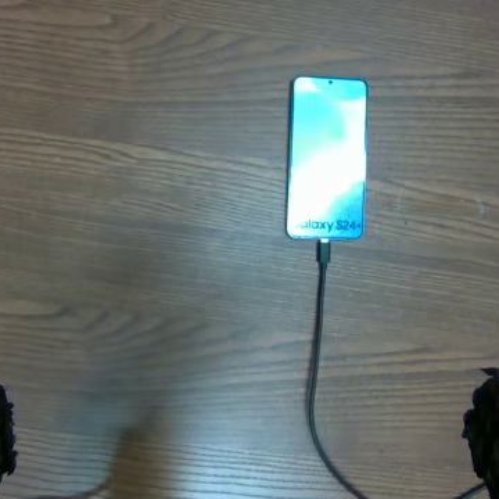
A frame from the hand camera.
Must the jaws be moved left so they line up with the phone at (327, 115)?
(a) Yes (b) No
(b)
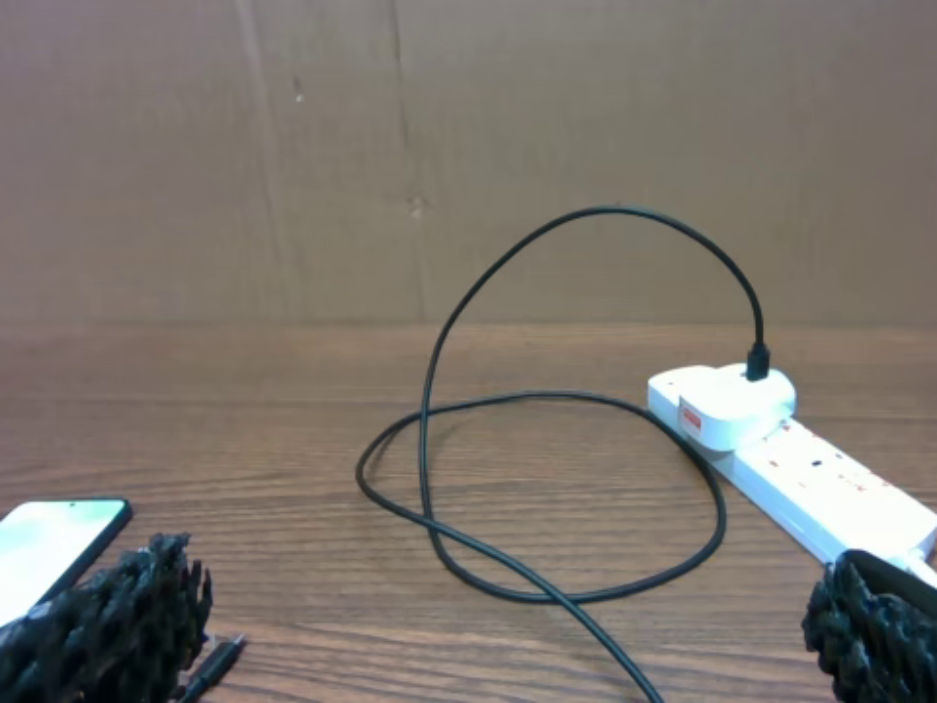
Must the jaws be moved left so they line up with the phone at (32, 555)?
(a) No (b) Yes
(b)
